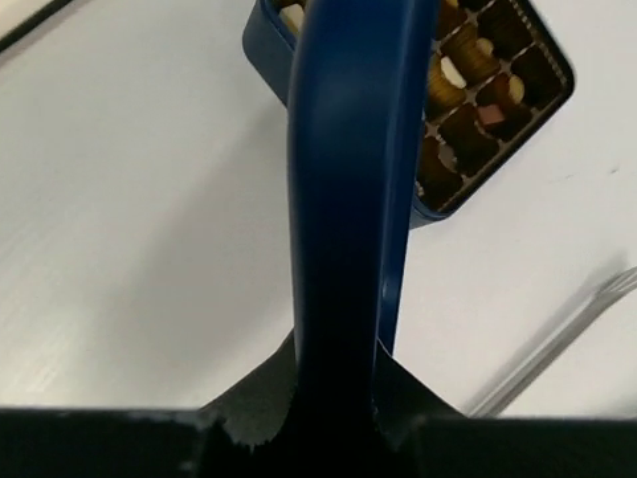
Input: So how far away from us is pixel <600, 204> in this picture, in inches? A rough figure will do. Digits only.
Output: 18
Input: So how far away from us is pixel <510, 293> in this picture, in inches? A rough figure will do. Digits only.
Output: 16
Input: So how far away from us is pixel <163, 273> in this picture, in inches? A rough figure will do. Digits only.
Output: 13
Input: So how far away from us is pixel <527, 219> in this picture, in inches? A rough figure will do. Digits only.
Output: 17
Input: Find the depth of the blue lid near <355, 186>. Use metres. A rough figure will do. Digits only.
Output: 0.06
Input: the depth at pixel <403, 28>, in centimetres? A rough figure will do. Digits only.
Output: 6
